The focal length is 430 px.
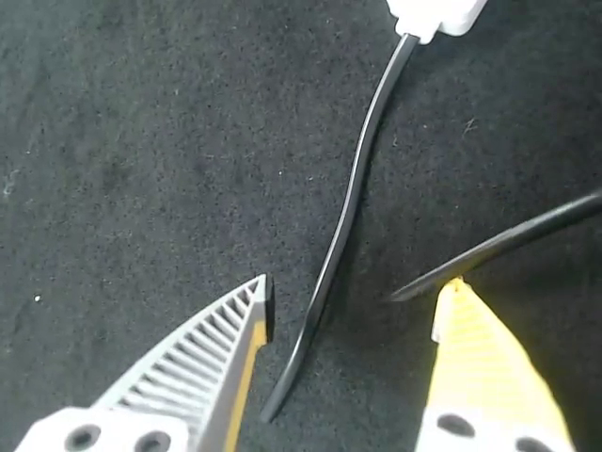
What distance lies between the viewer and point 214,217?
16.2cm

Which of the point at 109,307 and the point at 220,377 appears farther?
the point at 109,307

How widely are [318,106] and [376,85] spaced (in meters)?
0.021

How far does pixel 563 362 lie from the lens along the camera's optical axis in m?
0.123

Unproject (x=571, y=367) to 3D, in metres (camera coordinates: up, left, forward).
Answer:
(-0.042, -0.080, 0.122)

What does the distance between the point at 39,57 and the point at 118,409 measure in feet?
0.590

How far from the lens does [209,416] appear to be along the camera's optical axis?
0.080m

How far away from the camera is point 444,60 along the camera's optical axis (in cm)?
14.2

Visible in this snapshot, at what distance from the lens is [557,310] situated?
0.409 feet

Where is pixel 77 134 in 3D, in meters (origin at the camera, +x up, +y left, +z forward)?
(0.037, 0.092, 0.186)

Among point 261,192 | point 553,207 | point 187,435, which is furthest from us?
point 261,192

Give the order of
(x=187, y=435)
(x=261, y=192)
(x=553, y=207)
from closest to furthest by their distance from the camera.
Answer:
(x=187, y=435) → (x=553, y=207) → (x=261, y=192)

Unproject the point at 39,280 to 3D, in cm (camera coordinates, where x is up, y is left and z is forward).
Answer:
(-2.5, 10.7, 18.3)

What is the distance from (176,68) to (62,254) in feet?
0.298

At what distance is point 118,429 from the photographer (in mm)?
74

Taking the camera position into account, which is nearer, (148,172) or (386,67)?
(386,67)

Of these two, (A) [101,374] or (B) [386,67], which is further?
(A) [101,374]

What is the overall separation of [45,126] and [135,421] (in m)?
0.161

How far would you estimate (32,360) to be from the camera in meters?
0.180

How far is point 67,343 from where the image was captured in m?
0.175

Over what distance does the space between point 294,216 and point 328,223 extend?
13mm

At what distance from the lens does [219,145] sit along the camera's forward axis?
0.539 feet

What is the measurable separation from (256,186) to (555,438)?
11.5 centimetres
